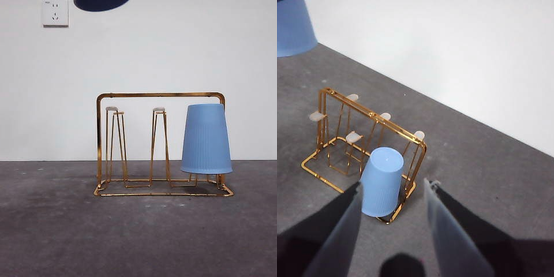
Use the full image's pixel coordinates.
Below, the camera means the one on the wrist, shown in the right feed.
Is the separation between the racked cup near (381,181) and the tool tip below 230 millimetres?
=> no
